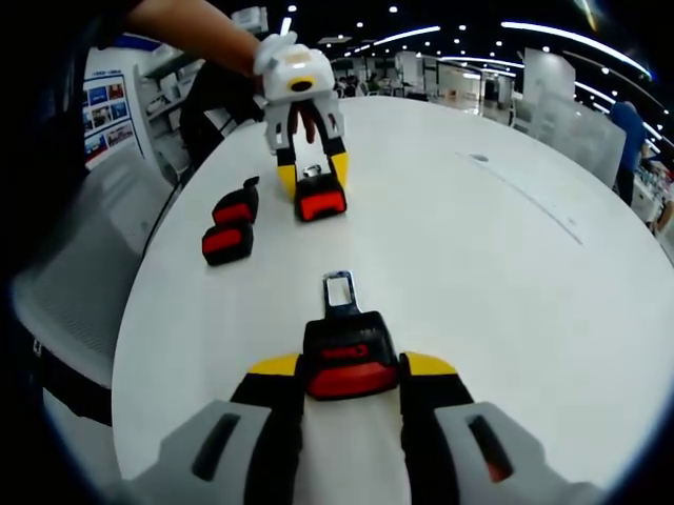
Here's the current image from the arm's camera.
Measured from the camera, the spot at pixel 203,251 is 7.3 in away.
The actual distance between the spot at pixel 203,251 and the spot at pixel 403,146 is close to 15.5 in.
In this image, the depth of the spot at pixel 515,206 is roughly 9.0 in.
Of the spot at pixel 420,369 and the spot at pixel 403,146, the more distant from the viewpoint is the spot at pixel 403,146.
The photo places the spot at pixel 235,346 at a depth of 5.5 in.
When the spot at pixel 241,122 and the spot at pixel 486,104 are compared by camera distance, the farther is the spot at pixel 486,104.
